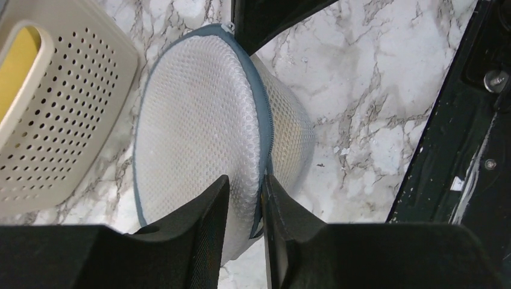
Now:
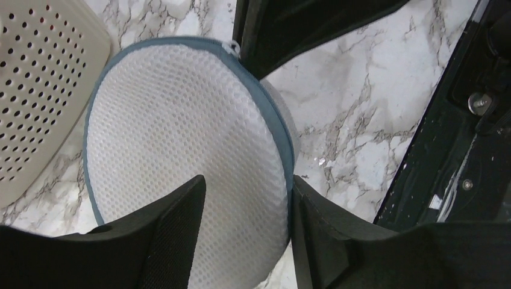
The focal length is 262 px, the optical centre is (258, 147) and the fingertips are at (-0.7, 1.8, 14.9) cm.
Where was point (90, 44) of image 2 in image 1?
[120, 58]
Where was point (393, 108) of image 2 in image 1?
[405, 94]
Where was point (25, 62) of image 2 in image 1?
[70, 76]
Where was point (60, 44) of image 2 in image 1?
[97, 59]
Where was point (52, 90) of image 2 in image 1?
[92, 99]
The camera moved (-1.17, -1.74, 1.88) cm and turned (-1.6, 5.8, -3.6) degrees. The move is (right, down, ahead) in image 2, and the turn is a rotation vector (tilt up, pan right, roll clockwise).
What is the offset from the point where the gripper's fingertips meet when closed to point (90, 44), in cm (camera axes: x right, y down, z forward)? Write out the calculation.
Match in image 1: (120, 58)
Lens distortion: small
Without the rotation = (120, 58) rotated by (1.6, -5.8, 3.6) degrees = (89, 34)
Shift in y = 34 − 44 = -10 px
Pixels from centre = 34 − 147 = -113 px
Depth = (focal length × move down − pixels from centre × move ahead) ÷ shift = (262 × (-1.74) − (-113) × 1.88) ÷ (-10) = (-455.88 − (-212.44)) ÷ (-10) = -243.44 ÷ (-10) = 24.3 cm
Right of the camera ≈ -15.8 cm
Down from the camera ≈ -9.7 cm
From the fingertips = (right, down, depth) − fingertips = (-15.8, -9.7, 24.3) − (-0.7, 1.8, 14.9) = (-15.1, -11.5, 9.4) cm
Would closing now pinch that exact spot? no
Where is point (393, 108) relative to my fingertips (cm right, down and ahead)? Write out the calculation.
Match in image 1: (405, 94)
Lens distortion: small
Without the rotation = (405, 94) rotated by (1.6, -5.8, 3.6) degrees = (376, 97)
Shift in x = 376 − 393 = -17 px
Pixels from centre = 376 − 258 = 118 px
Depth = (focal length × move right − pixels from centre × move ahead) ÷ shift = (262 × (-1.17) − 118 × 1.88) ÷ (-17) = (-306.54 − 221.84) ÷ (-17) = -528.38 ÷ (-17) = 31.1 cm
Right of the camera ≈ 16.3 cm
Down from the camera ≈ -4.7 cm
From the fingertips = (right, down, depth) − fingertips = (16.3, -4.7, 31.1) − (-0.7, 1.8, 14.9) = (17.0, -6.5, 16.2) cm
Would closing now pinch that exact spot? no
